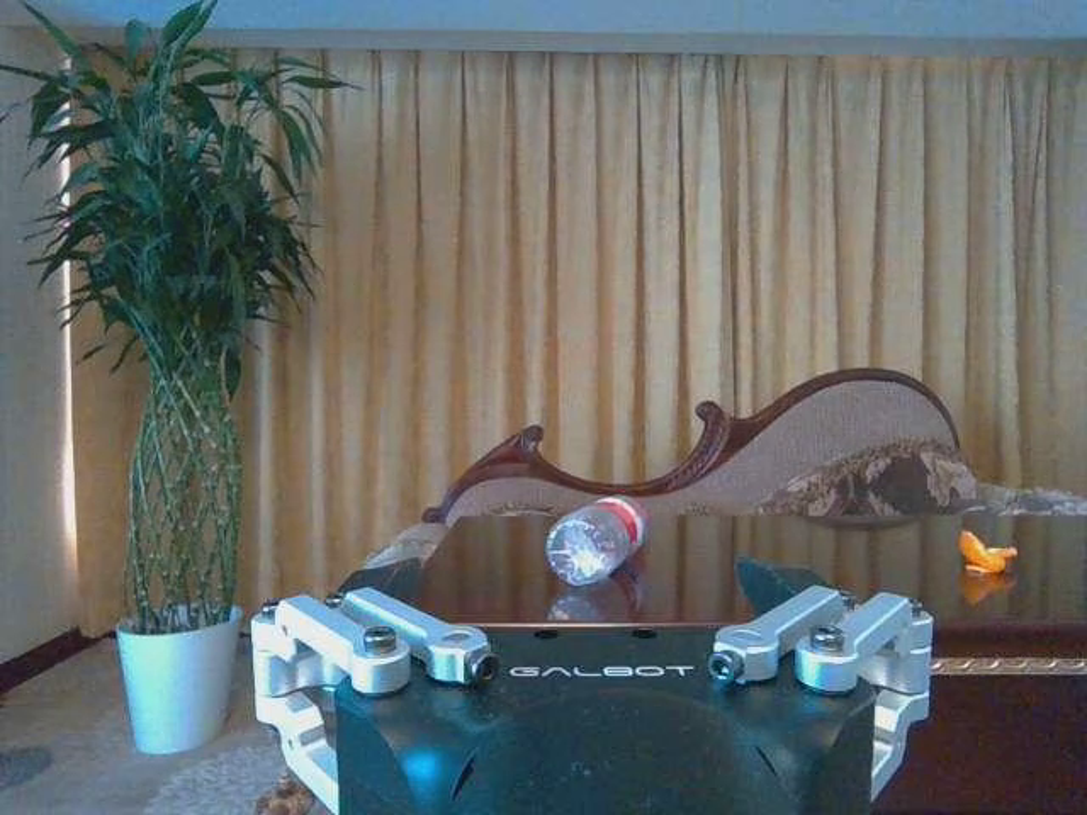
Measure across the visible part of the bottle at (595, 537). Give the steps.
Physical size ≈ 6.3 cm
Edges: (581, 508), (613, 572)
Size in pixels = √((613 - 581)² + (572 - 508)²) = 72 px
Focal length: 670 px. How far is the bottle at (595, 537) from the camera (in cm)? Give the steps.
Distance from the camera = focal length × physical size / size in pixels = 670 × 6.3 / 72 = 58.6 cm
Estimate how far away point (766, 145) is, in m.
2.65
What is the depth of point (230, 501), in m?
2.02
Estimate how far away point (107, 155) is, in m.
1.86
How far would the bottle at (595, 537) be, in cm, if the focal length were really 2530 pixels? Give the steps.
Distance from the camera = focal length × physical size / size in pixels = 2530 × 6.3 / 72 = 221.4 cm
